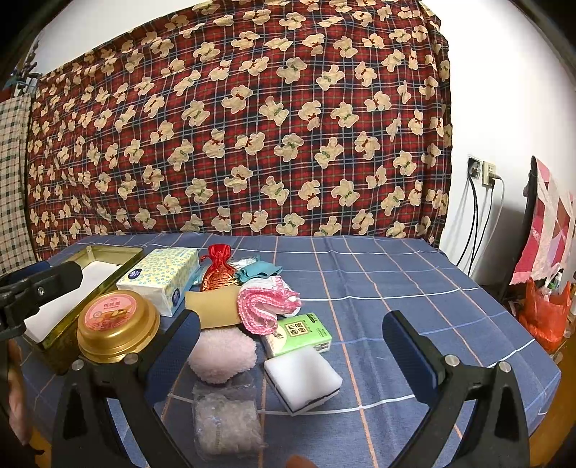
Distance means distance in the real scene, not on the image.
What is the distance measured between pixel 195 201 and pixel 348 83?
510 millimetres

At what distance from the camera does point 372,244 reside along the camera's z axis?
0.551 m

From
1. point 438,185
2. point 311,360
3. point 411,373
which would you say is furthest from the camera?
point 438,185

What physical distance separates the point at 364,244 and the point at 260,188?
0.988 feet

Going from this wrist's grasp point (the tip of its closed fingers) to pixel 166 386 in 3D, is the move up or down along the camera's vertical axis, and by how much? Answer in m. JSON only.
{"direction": "down", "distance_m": 0.017}

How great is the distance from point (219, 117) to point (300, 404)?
0.563 m

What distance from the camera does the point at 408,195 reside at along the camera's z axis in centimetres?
55.6

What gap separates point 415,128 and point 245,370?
67.3 centimetres

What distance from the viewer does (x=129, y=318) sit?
17.9 centimetres

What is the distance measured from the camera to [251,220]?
580 mm

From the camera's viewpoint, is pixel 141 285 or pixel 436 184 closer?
pixel 141 285

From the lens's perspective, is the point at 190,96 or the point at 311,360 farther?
the point at 190,96

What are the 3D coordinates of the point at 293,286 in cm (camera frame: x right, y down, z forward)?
(0.5, 6.3, 36.0)

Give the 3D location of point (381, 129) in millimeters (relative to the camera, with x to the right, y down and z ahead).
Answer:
(235, -306, 477)

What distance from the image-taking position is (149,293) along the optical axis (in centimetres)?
24.5

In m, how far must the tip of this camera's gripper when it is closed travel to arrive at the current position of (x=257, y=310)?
0.091

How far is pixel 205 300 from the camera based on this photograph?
203mm

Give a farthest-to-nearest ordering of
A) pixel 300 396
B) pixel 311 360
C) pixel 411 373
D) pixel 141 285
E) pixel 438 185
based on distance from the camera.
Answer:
pixel 438 185 → pixel 141 285 → pixel 311 360 → pixel 300 396 → pixel 411 373

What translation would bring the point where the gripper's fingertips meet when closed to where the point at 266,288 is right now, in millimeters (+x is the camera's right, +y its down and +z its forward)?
(-25, 2, 81)

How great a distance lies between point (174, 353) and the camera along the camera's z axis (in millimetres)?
75

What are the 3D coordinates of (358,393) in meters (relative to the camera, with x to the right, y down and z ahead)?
(0.065, 0.140, 0.172)

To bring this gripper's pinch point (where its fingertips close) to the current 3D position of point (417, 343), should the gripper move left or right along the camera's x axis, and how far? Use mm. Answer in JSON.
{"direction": "right", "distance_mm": 50}

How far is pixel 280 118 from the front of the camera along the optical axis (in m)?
0.471

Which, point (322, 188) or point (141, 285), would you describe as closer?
point (141, 285)

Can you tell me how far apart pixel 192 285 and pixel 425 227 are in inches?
24.48

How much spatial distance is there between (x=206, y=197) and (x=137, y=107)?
0.353 metres

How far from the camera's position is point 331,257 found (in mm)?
468
